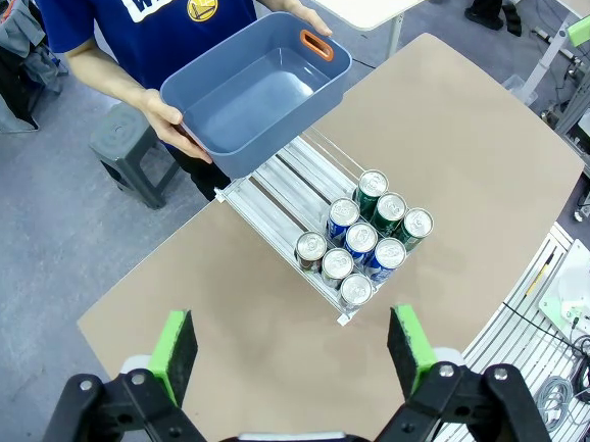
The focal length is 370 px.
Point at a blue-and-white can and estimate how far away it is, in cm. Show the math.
Location: (389, 255)
Endpoints: (374, 255), (397, 267)
Span in the image = √((397 - 374)² + (267 - 255)²) = 26 px
Actual span ≈ 4.2 cm
Depth = focal length × actual span / span in the image = 370 × 4.2 / 26 = 59.8 cm
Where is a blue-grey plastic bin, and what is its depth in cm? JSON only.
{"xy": [257, 89], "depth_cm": 64.8}
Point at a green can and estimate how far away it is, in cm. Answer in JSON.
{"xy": [374, 182], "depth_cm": 54.2}
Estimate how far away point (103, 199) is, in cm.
179.2
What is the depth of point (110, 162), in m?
1.438
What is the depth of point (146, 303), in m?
0.708
